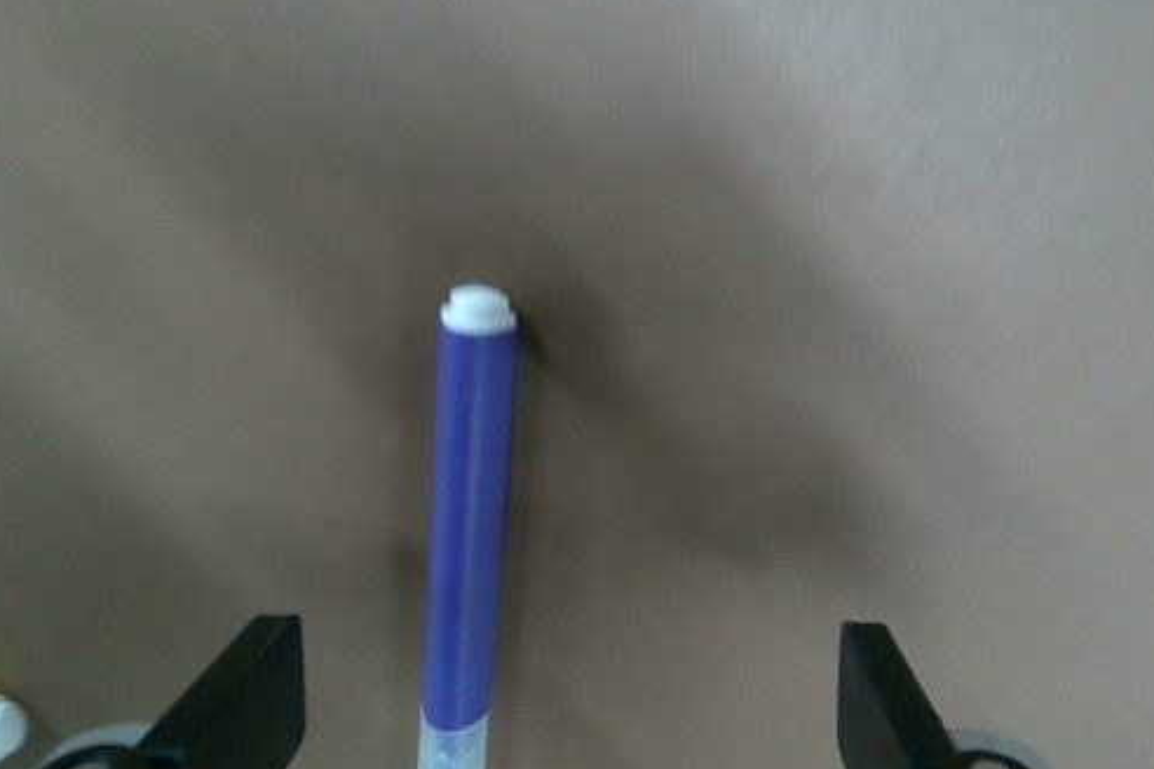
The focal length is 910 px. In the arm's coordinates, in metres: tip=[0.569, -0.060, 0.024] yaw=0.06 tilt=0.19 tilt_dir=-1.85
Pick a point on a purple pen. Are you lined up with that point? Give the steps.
Purple pen: pixel (470, 547)
Where the gripper would land: (593, 544)
Error right in the image ≈ -0.025 m
Error up in the image ≈ 0.004 m
Image right, in the arm's axes = (cos(yaw), sin(yaw)) = (cos(0.06), sin(0.06)) = (0.998, 0.060)
Image up, in the arm's axes = (-sin(yaw), cos(yaw)) = (-0.060, 0.998)
Move = error right × image right + error up × image up = -0.025 × (0.998, 0.060) + 0.004 × (-0.060, 0.998) = (-0.025, 0.002) m
New position = tip + move = (0.569, -0.060) + (-0.025, 0.002) = (0.544, -0.058) m
Distance to move = √((-0.025)² + 0.002²) = 0.025 m
Lined up (within 0.02 m)? 0.025 ≥ 0.02, so no
